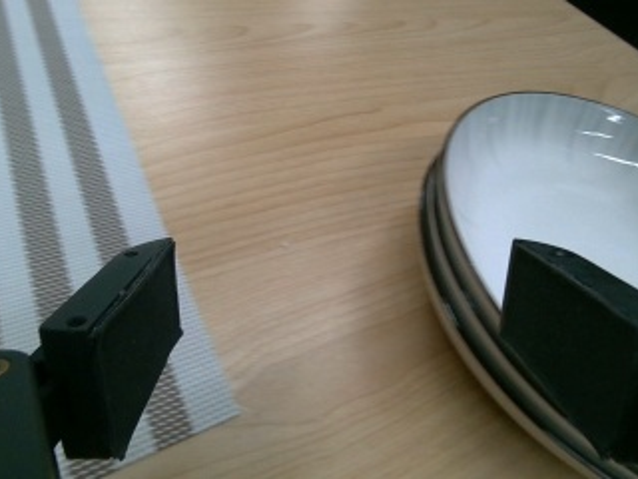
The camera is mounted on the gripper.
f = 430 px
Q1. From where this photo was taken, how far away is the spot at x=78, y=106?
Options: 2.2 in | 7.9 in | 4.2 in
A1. 7.9 in

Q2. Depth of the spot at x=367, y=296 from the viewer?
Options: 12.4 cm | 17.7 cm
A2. 17.7 cm

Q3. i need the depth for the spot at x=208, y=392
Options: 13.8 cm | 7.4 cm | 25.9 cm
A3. 13.8 cm

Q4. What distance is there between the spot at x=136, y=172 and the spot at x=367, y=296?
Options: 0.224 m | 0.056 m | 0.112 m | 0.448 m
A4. 0.112 m

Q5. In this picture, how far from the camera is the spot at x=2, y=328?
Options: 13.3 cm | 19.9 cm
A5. 13.3 cm

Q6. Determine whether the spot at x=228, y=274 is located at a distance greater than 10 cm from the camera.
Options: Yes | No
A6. Yes

